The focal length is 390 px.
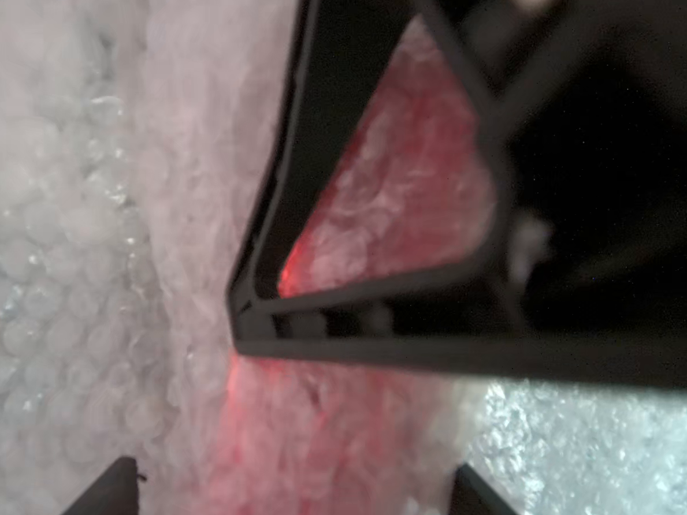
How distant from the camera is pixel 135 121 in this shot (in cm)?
10.0

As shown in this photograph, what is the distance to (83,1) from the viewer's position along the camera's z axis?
0.299 feet

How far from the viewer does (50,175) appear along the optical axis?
94 millimetres

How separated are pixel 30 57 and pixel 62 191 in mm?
32

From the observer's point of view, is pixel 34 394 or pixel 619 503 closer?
pixel 34 394

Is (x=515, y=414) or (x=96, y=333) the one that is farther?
(x=515, y=414)

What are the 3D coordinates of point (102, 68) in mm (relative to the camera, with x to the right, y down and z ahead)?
(-64, -47, 95)

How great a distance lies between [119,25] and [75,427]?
0.355 feet

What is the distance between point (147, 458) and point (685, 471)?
0.240 metres

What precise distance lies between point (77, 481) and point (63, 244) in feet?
0.227

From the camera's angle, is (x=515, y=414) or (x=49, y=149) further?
(x=515, y=414)

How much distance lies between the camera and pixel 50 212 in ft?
0.314

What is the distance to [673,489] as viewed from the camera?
206mm

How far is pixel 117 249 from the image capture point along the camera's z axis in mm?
103

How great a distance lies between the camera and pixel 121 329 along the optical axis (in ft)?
0.350

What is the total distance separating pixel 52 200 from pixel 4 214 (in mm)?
12

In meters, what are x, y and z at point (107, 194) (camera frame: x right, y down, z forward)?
(-0.066, -0.016, 0.100)

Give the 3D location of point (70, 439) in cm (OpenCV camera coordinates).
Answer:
(-8.2, 5.2, 10.6)

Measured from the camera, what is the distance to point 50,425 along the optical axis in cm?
10.4

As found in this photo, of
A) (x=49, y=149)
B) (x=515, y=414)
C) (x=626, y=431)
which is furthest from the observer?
(x=626, y=431)

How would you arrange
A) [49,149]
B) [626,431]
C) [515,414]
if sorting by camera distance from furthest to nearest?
[626,431] > [515,414] > [49,149]

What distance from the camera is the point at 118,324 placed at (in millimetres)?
106
